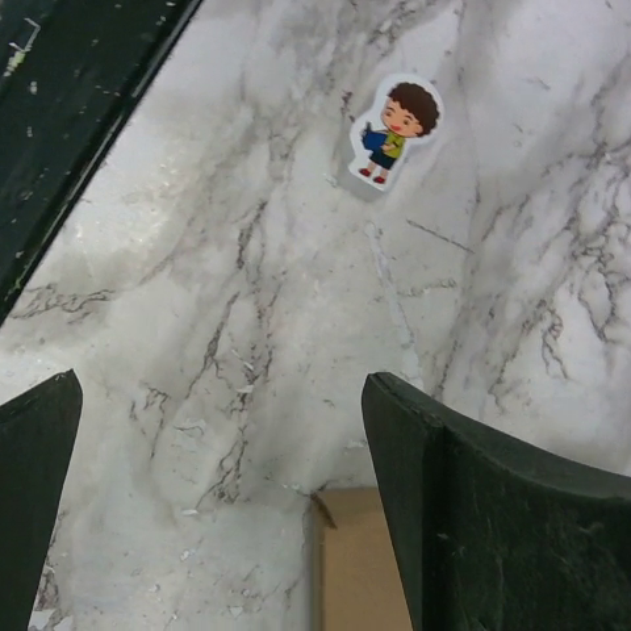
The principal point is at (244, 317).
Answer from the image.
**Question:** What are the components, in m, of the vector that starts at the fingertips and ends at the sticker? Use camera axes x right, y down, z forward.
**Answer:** (0.071, -0.098, 0.057)

